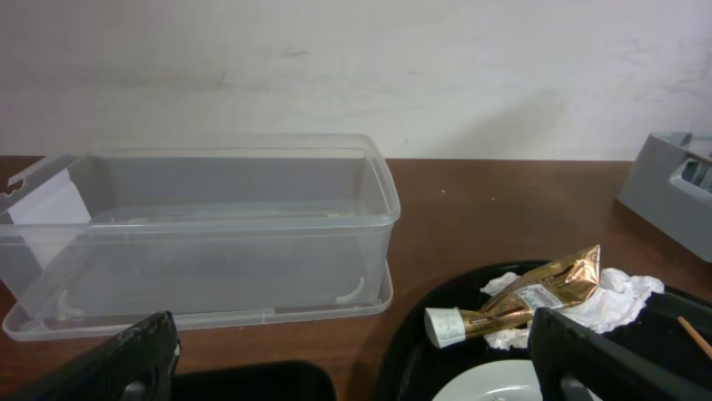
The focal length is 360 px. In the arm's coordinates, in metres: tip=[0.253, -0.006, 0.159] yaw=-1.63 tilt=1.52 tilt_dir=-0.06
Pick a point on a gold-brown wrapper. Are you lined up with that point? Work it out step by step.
Gold-brown wrapper: at (560, 284)
Going straight down, the gripper lands: below the picture
Error right in the picture ~ 0.176 m
Error up in the picture ~ 0.163 m
Picture right, in the arm's axes = (cos(yaw), sin(yaw)) = (cos(-1.63), sin(-1.63)) = (-0.059, -0.998)
Picture up, in the arm's axes = (-sin(yaw), cos(yaw)) = (0.998, -0.059)
Move = error right * picture right + error up * picture up = 0.176 * (-0.059, -0.998) + 0.163 * (0.998, -0.059) = (0.152, -0.185) m
Goal = tip + move = (0.253, -0.006) + (0.152, -0.185) = (0.405, -0.191) m
Length of the move = sqrt(0.152**2 + (-0.185)**2) = 0.239 m
Lined up (within 0.02 m)? 0.239 >= 0.02, so no
